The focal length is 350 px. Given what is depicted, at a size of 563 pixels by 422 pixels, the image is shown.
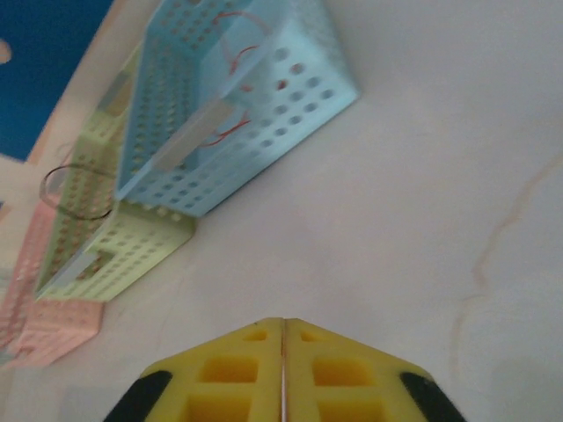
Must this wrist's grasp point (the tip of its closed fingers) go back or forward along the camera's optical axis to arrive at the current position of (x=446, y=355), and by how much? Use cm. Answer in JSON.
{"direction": "forward", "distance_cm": 5.8}

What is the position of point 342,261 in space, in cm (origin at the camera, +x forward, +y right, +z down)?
(20.8, 3.8, 3.0)

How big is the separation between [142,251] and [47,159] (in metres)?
0.395

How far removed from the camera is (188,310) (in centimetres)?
30.9

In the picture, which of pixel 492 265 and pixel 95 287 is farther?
pixel 95 287

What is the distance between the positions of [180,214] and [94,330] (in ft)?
0.738

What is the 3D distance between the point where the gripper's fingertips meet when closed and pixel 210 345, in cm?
2.6

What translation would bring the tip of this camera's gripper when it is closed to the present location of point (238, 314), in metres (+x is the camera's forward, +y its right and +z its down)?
(0.166, -0.032, 0.044)

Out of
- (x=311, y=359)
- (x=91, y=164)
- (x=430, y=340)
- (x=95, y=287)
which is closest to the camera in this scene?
(x=311, y=359)

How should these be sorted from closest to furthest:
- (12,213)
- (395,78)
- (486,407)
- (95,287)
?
1. (486,407)
2. (395,78)
3. (95,287)
4. (12,213)

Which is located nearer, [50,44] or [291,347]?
[291,347]

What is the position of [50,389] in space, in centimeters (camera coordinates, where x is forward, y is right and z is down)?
(49.9, -33.4, 26.0)

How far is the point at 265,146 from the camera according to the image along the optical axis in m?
0.264

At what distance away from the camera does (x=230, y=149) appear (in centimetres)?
26.0

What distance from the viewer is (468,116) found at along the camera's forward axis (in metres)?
0.181

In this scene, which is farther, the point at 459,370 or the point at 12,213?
the point at 12,213

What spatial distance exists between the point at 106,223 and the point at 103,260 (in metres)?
0.074

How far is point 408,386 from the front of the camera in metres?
0.060

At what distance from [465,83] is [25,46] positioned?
1.761ft

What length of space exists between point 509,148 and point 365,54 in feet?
0.442

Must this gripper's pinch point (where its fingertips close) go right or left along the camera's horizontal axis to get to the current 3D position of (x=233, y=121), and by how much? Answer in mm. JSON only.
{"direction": "left", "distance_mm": 34}

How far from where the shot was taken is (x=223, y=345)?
0.074 meters

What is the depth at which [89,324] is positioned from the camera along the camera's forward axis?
43.1cm

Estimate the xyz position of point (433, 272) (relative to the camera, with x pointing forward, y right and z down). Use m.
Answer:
(0.168, 0.075, 0.030)

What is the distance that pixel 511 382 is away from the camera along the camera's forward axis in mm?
133

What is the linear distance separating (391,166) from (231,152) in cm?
11.8

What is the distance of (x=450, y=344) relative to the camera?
0.152 metres
